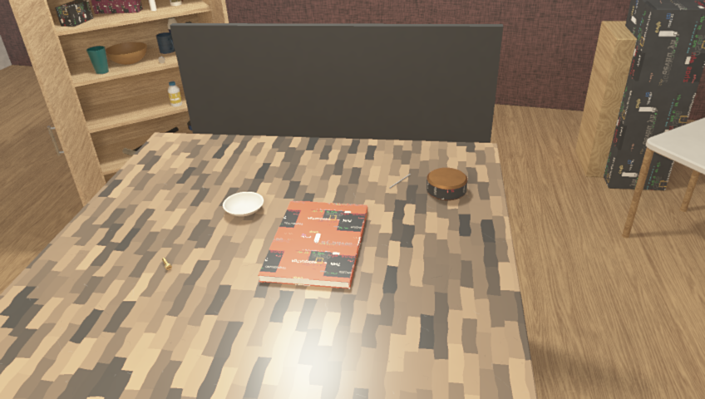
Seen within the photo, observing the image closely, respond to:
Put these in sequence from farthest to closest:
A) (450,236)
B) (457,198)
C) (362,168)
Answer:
(362,168) → (457,198) → (450,236)

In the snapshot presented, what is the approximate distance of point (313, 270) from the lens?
3.193 feet

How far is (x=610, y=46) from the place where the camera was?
252.9 cm

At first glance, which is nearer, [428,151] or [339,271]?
[339,271]

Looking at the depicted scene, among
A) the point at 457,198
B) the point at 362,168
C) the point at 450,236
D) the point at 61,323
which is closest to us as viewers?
the point at 61,323

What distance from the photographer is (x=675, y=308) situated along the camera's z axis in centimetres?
205.5

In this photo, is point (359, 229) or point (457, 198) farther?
point (457, 198)

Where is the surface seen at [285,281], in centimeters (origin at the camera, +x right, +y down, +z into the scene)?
(-11.5, 14.1, 96.9)

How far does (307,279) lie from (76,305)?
390 millimetres

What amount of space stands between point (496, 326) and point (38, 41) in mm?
1951

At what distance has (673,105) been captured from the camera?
8.102 ft

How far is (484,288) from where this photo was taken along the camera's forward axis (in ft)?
3.092

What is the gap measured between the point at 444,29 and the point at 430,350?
931 mm

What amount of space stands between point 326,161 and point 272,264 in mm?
399

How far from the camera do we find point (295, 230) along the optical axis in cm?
107.3

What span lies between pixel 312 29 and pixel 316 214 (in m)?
0.636

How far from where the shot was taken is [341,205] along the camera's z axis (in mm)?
1138

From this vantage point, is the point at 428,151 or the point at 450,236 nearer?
the point at 450,236

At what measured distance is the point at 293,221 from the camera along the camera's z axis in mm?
1098

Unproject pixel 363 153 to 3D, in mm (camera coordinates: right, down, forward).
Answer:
(27, -111, 1351)

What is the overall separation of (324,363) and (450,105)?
96.8 cm

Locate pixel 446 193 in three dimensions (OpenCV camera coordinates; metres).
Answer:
(0.194, -0.013, 1.152)

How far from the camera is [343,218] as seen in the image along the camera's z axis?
110.2cm
